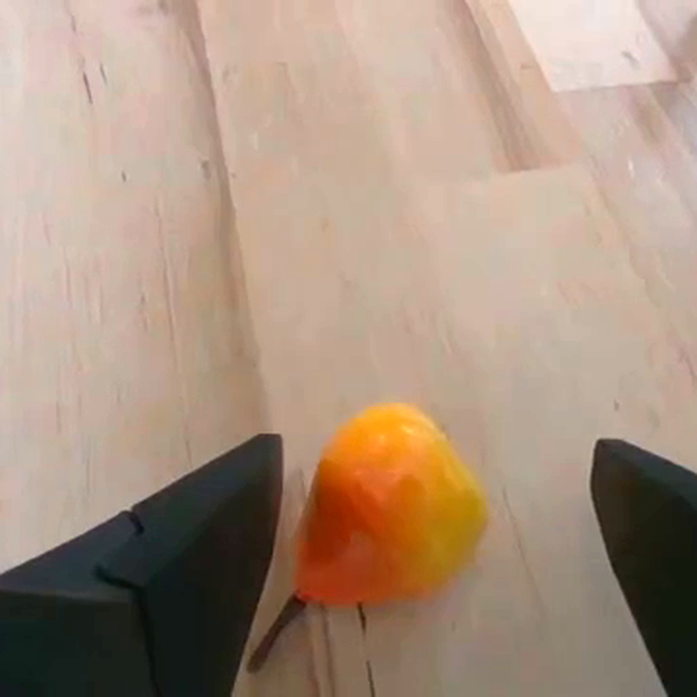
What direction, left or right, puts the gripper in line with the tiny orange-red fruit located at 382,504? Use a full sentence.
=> The side of the gripper that the tiny orange-red fruit located at 382,504 is on is the left.
